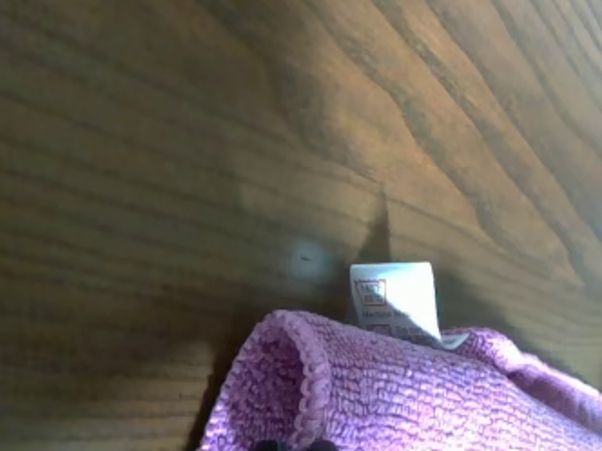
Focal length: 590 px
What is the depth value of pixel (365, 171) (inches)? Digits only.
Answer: 5.4
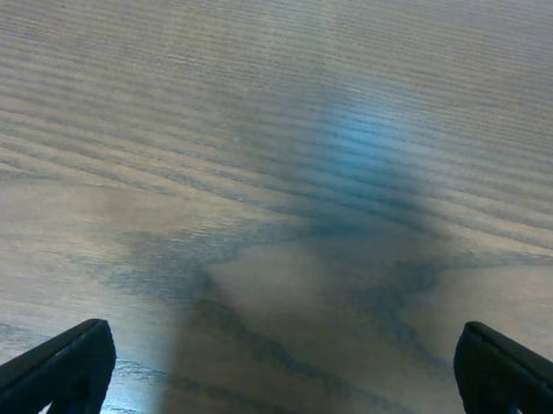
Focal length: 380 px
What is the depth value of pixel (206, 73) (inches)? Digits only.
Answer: 7.8
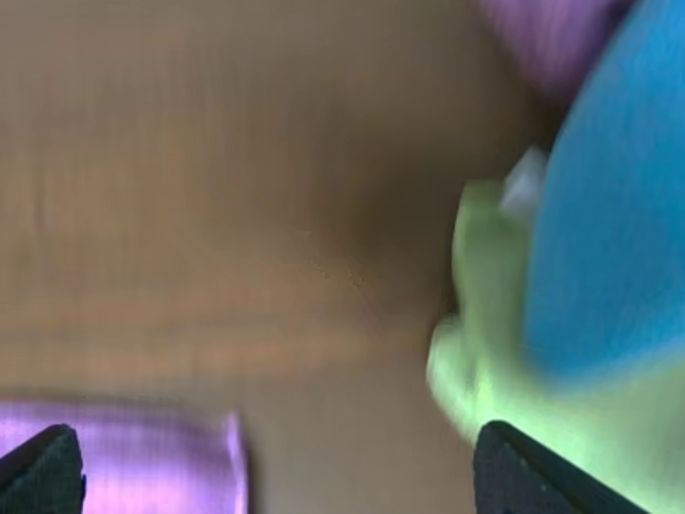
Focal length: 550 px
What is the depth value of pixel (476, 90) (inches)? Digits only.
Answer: 10.7
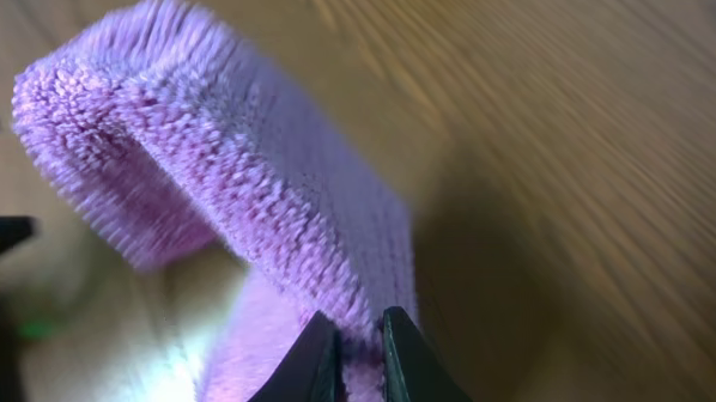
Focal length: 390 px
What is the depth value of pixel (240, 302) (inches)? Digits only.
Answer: 11.4
